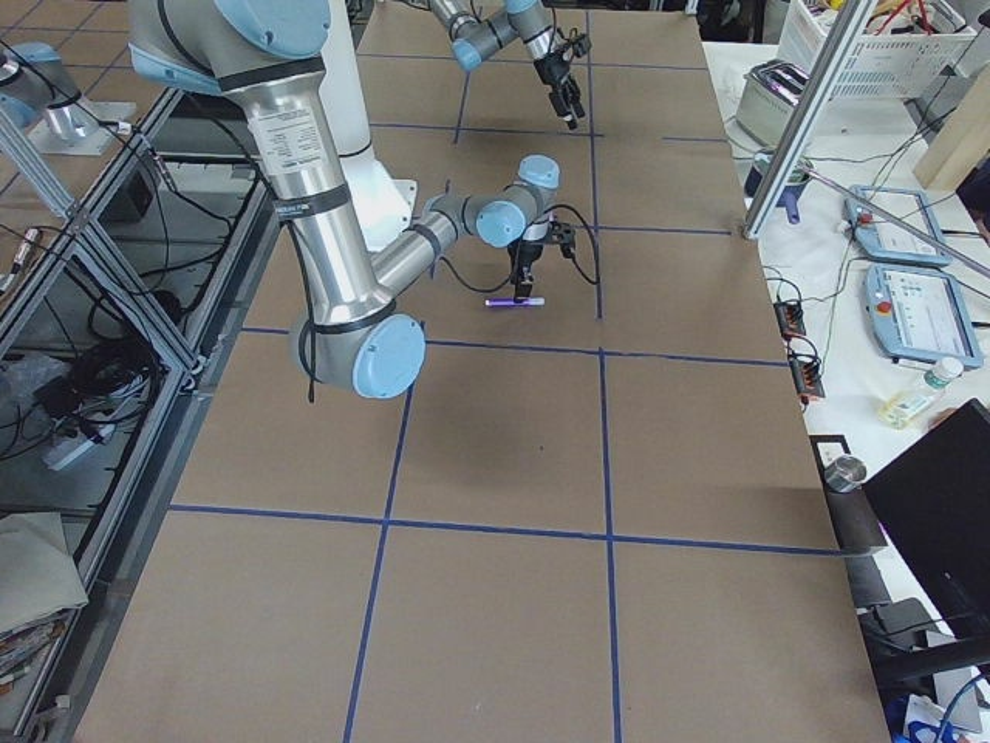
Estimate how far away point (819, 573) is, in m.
0.970
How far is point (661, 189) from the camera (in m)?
1.562
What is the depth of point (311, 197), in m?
0.660
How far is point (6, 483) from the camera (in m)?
1.836
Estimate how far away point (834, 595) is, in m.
0.953
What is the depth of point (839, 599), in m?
0.949
